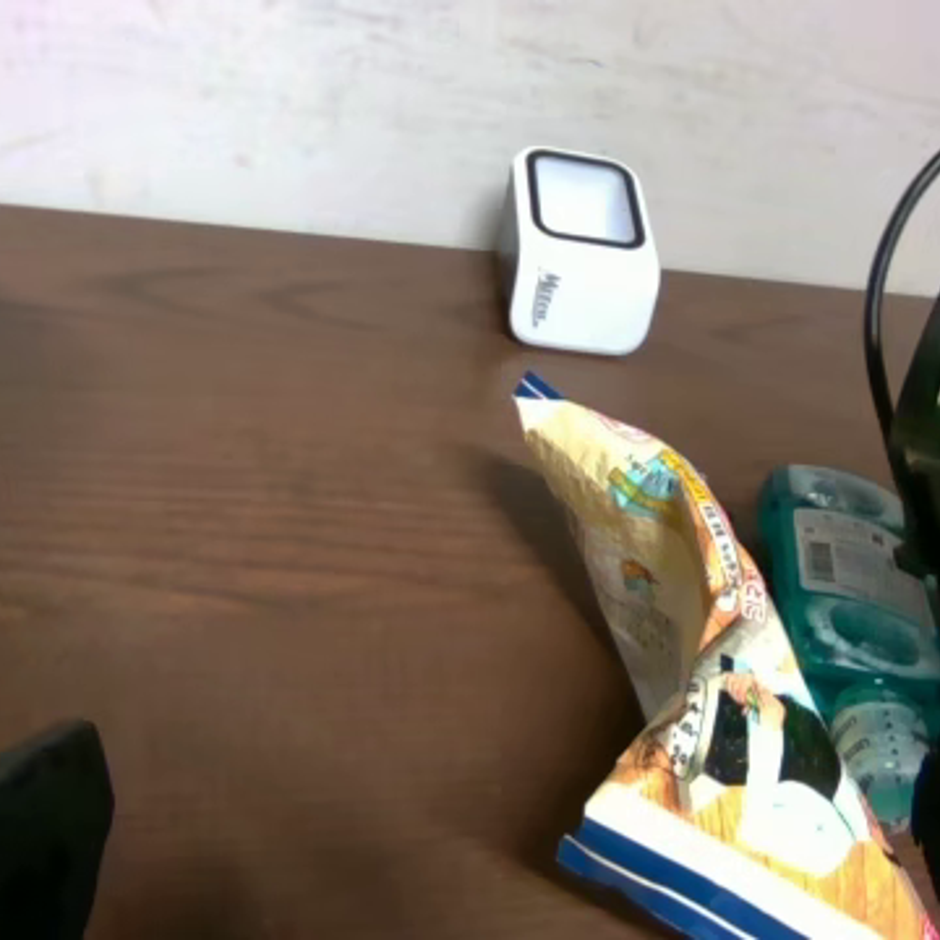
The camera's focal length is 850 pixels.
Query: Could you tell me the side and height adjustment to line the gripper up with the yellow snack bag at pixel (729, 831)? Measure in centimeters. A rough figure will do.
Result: 5 to the right, then 9 down
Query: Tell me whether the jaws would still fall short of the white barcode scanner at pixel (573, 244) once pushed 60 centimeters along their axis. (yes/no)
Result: no
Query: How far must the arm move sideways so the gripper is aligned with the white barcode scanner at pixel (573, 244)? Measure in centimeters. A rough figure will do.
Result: 4 to the right
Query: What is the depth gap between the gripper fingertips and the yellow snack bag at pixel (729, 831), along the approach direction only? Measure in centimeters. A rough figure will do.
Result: 7
